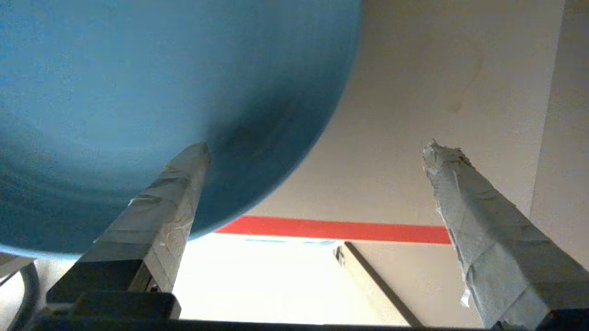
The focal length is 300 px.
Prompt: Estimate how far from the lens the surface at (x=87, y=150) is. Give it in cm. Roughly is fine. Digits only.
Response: 13

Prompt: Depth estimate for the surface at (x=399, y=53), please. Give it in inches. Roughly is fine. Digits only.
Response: 6

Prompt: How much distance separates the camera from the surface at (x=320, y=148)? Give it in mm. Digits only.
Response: 142

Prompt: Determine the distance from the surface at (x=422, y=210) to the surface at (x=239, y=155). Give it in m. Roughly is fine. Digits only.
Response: 0.10

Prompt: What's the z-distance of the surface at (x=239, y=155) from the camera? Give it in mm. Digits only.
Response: 132

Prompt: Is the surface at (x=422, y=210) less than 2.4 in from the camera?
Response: no

